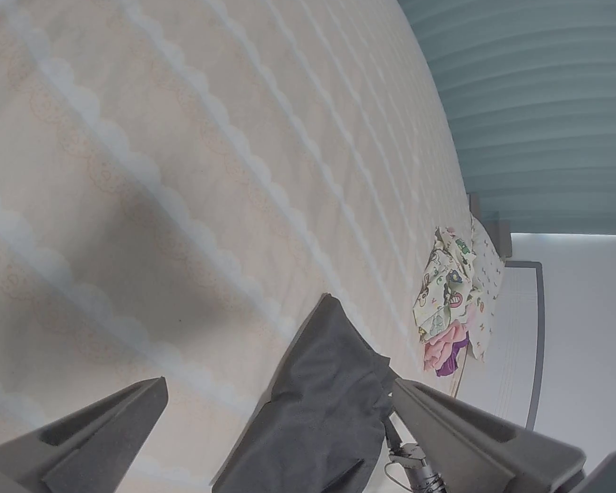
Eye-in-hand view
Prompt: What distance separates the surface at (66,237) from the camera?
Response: approximately 0.092 m

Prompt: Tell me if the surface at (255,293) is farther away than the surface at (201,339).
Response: yes

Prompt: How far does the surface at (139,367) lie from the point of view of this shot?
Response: approximately 0.115 m

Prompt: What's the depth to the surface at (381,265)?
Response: approximately 0.361 m

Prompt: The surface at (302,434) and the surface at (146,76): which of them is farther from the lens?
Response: the surface at (302,434)

